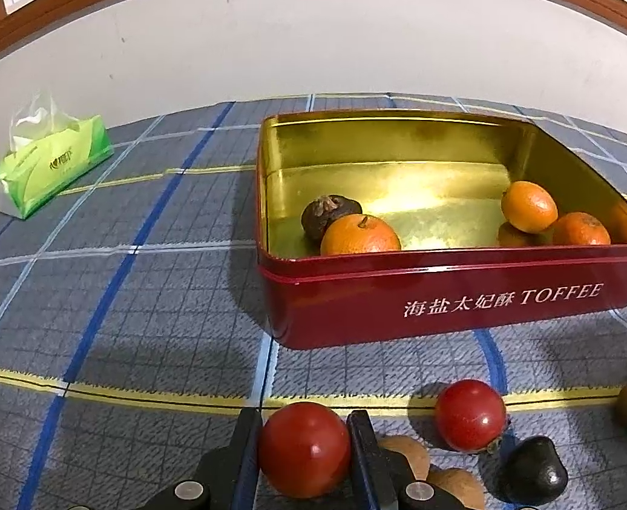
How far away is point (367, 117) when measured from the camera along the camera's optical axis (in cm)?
27.7

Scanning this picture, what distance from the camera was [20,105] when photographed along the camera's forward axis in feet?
1.77

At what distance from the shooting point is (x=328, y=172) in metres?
0.29

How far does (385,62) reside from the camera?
0.57 metres

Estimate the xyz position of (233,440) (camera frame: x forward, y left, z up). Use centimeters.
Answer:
(8.7, 2.1, -4.8)

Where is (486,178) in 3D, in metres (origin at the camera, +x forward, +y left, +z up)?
(0.292, -0.147, 0.071)

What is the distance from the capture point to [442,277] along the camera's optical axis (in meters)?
0.14

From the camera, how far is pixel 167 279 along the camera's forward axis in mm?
208

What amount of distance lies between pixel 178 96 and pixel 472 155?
1.669 feet

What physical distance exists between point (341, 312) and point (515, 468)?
0.09 m

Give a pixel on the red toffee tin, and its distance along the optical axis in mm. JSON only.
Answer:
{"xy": [458, 307], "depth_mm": 157}

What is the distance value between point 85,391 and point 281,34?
0.58 meters

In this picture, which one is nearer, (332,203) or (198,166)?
(332,203)

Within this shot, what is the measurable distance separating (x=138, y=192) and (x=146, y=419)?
0.22 metres

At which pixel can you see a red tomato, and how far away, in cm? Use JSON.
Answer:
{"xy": [304, 449], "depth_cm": 9.0}

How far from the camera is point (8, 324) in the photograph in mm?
187

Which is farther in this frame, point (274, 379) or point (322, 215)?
point (322, 215)

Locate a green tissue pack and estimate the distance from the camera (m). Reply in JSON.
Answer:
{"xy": [49, 165], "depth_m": 0.306}

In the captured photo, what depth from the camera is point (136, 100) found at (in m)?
0.58

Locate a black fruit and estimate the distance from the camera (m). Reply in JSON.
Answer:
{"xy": [535, 470], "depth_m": 0.097}
